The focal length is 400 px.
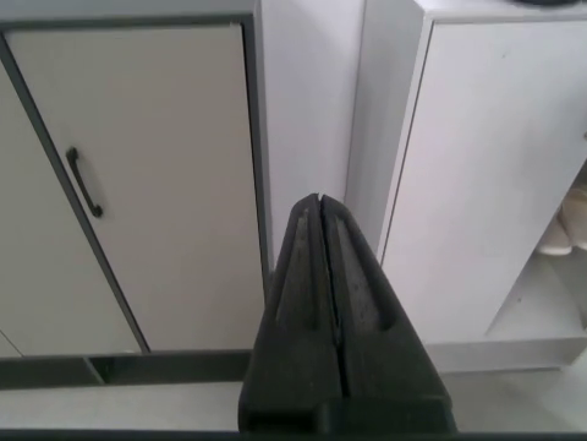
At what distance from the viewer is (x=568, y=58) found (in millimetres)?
351

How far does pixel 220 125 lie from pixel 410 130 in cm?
18.3

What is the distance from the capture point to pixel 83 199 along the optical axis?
16.98 inches

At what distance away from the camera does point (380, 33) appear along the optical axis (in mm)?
437

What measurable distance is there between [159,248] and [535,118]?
430 millimetres

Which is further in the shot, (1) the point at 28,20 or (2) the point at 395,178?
(2) the point at 395,178

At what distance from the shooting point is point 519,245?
516 millimetres

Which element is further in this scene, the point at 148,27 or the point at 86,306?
the point at 86,306

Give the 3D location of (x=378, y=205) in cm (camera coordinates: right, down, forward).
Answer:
(10.4, -1.9, 49.3)

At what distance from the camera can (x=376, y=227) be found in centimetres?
51.6

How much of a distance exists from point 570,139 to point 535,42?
12.4 centimetres

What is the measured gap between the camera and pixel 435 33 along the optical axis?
32.9 cm

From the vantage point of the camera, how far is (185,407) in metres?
0.706

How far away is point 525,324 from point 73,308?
73.3 cm

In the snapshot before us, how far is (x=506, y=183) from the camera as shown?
0.442 m

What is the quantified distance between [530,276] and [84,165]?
0.782 meters

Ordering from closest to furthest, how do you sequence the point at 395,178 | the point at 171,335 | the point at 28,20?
the point at 28,20 < the point at 395,178 < the point at 171,335

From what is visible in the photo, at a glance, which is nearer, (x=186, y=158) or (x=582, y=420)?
(x=186, y=158)

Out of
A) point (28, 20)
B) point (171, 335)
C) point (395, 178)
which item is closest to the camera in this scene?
point (28, 20)

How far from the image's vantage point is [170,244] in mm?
485

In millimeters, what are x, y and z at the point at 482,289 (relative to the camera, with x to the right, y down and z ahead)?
(272, 99, 576)

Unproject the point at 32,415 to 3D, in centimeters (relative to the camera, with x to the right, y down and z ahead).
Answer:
(-46.3, 34.6, 69.1)

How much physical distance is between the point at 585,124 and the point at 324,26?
32.0 centimetres
